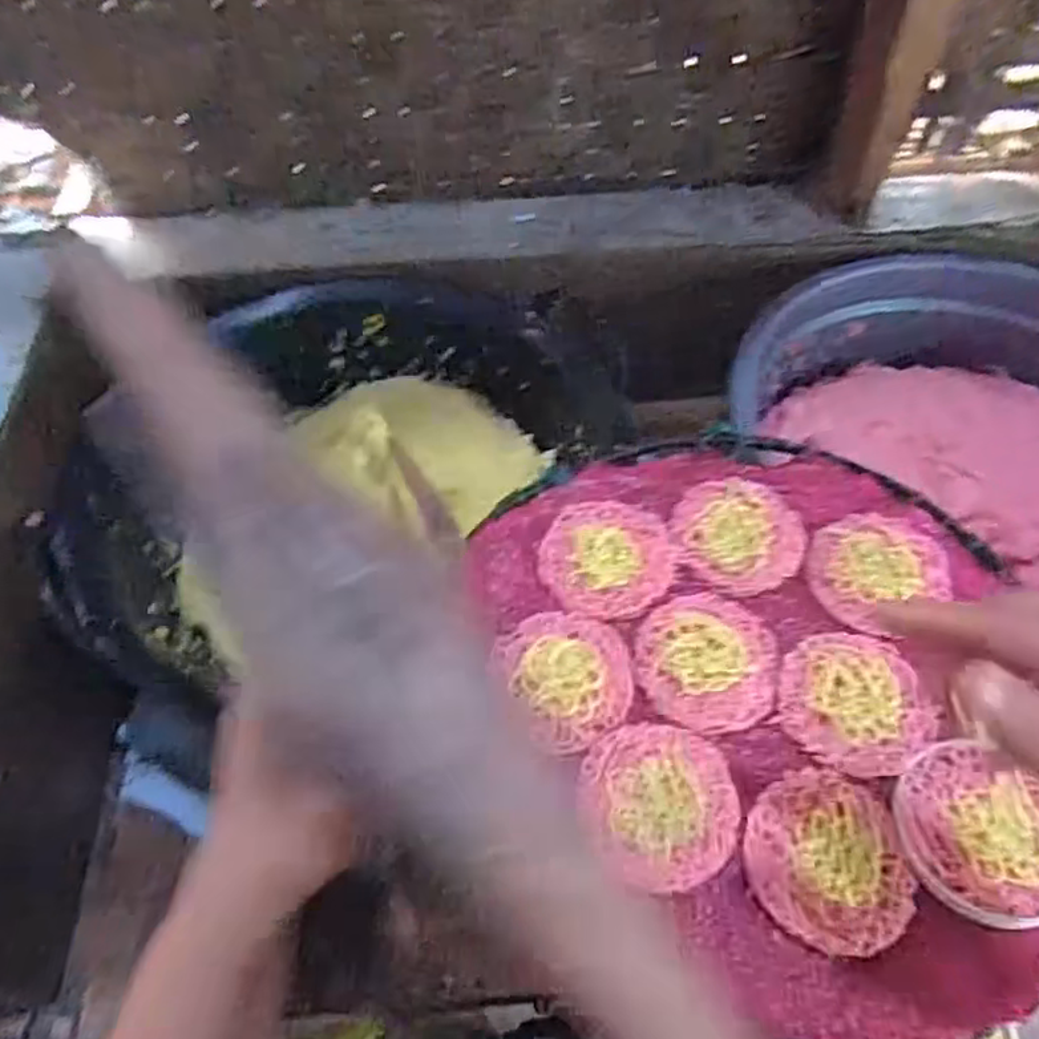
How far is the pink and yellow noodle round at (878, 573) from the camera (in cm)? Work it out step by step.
Endpoints: (805, 575), (951, 575)
Real size ≈ 8.7 cm
Apparent size = 951 − 805 = 146 px
Focal length ≈ 800 px
Distance = focal length × real size / apparent size = 800 × 8.7 / 146 = 47.7 cm
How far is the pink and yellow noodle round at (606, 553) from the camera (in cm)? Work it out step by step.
Endpoints: (537, 560), (677, 560)
Real size ≈ 8.5 cm
Apparent size = 677 − 537 = 140 px
Distance = focal length × real size / apparent size = 800 × 8.5 / 140 = 48.6 cm
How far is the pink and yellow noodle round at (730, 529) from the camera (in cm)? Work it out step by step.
Endpoints: (672, 536), (807, 536)
Real size ≈ 8.3 cm
Apparent size = 807 − 672 = 135 px
Distance = focal length × real size / apparent size = 800 × 8.3 / 135 = 49.2 cm
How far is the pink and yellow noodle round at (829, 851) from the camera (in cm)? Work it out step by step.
Endpoints: (829, 771), (830, 957)
Real size ≈ 9.0 cm
Apparent size = √((830 − 829)² + (957 − 771)²) = 186 px
Distance = focal length × real size / apparent size = 800 × 9.0 / 186 = 38.7 cm
